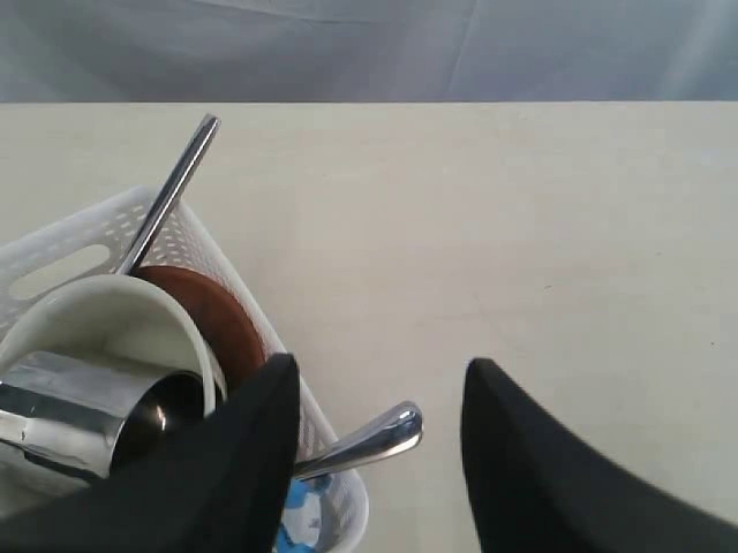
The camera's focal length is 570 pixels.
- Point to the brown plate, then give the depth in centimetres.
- column 213, row 324, 29.3 centimeters
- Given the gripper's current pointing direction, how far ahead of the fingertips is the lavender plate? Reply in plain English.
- I can't tell, because I don't see any lavender plate.
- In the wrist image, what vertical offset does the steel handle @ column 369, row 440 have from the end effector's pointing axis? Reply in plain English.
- The gripper's vertical error to the steel handle @ column 369, row 440, expressed in its own frame, is 7.0 centimeters down.
